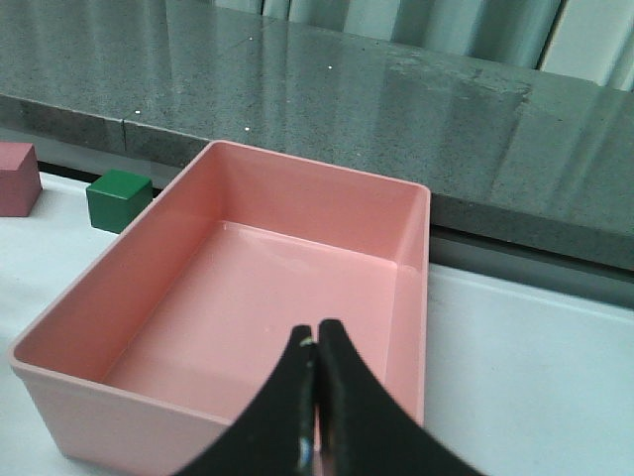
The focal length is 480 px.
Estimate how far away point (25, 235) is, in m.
0.522
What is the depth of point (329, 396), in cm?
8.6
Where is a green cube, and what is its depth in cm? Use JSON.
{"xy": [120, 193], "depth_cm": 51.8}
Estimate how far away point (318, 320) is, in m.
0.459
